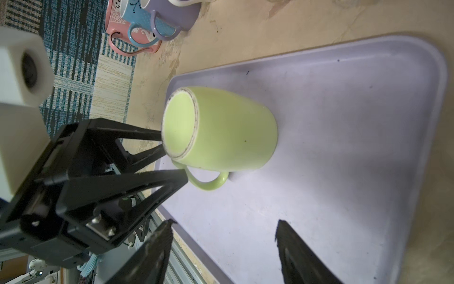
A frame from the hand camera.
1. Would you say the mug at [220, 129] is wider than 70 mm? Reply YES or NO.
YES.
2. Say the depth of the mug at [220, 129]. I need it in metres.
About 0.127 m.
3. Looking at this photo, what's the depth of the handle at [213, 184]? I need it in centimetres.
20.2 cm.
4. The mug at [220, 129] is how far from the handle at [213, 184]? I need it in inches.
I get 3.8 in.
